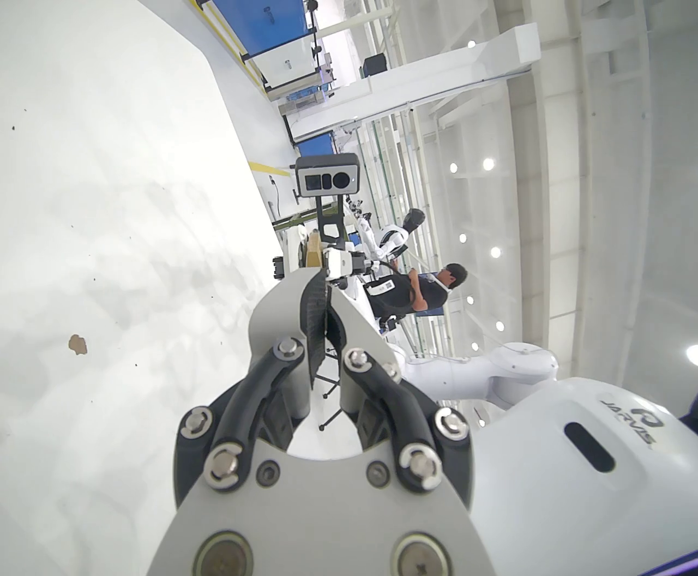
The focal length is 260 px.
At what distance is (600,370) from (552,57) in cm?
399.6

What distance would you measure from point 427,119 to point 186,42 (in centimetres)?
558.4

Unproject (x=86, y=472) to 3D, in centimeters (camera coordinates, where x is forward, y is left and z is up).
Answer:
(14.5, 14.9, -11.1)

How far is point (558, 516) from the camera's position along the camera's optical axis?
0.823ft

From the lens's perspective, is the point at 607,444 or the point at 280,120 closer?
the point at 607,444

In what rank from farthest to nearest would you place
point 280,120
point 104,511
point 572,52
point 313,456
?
1. point 280,120
2. point 572,52
3. point 313,456
4. point 104,511

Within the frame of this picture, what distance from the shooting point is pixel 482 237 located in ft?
15.86

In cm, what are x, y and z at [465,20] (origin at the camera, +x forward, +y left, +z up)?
(322.4, -185.0, 368.4)

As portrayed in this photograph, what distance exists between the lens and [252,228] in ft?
1.78

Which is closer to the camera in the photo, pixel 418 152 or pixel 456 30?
pixel 456 30

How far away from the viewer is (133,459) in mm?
178

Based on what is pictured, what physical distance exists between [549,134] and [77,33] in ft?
13.73

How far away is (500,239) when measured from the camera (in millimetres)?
4489

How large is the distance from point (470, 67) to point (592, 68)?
1.53m

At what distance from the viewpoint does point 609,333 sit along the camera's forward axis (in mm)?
3073

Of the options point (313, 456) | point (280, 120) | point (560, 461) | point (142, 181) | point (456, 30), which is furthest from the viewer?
point (280, 120)

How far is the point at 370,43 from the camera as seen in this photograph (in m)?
4.44

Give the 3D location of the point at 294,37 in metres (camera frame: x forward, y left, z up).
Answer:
(3.314, 0.477, 3.418)

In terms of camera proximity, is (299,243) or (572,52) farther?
(572,52)

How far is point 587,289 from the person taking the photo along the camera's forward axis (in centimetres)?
330.9

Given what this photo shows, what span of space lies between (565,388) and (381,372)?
44.6 cm

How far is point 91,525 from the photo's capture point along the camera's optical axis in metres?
0.14

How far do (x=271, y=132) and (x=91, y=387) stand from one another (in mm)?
4759
